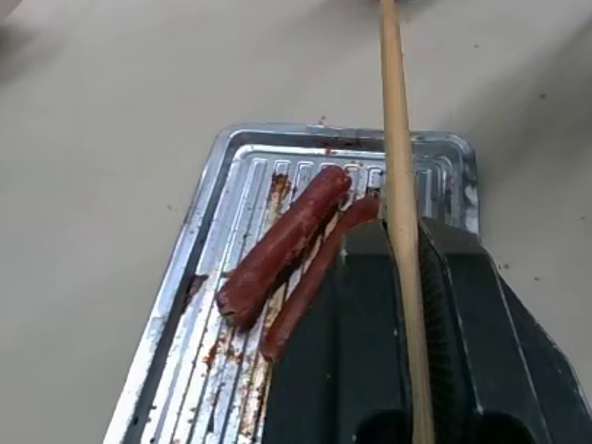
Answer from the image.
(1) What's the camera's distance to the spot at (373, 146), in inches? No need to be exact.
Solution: 12in
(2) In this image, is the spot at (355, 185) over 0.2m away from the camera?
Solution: yes
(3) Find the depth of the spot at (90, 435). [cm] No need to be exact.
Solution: 22cm
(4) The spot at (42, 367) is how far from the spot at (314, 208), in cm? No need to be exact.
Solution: 13cm
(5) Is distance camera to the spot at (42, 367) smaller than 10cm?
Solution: no
